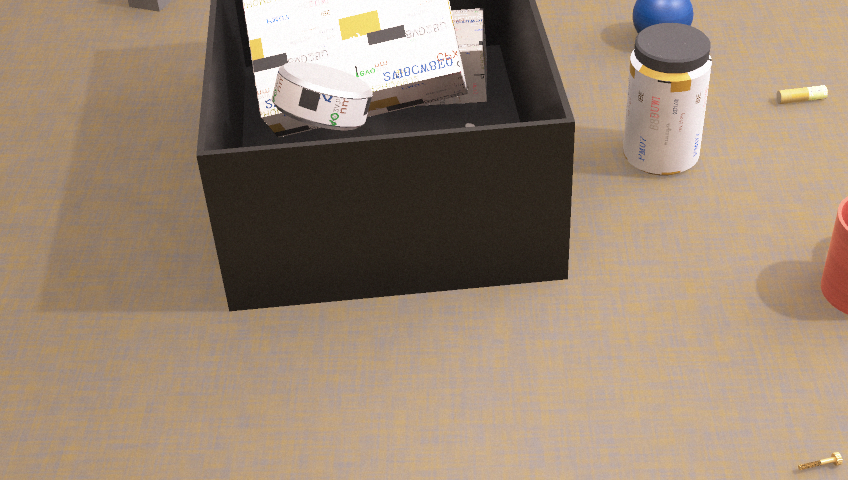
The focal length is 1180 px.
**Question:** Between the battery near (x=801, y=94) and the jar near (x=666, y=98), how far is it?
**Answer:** about 0.219 metres

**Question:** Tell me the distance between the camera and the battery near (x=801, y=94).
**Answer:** about 1.230 metres

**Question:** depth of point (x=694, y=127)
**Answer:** about 1.121 metres

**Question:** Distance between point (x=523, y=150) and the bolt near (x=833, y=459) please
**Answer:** about 0.333 metres

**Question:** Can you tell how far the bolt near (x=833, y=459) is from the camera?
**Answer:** about 0.879 metres

